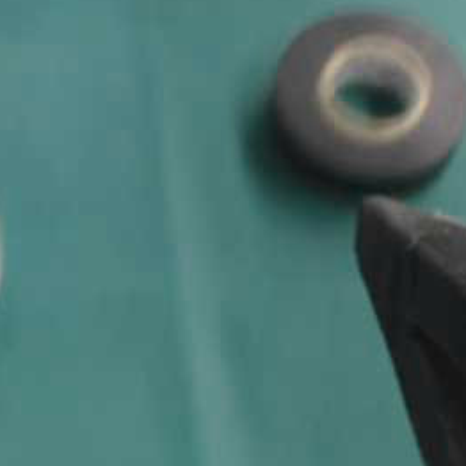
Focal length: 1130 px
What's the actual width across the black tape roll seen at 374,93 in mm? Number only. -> 66
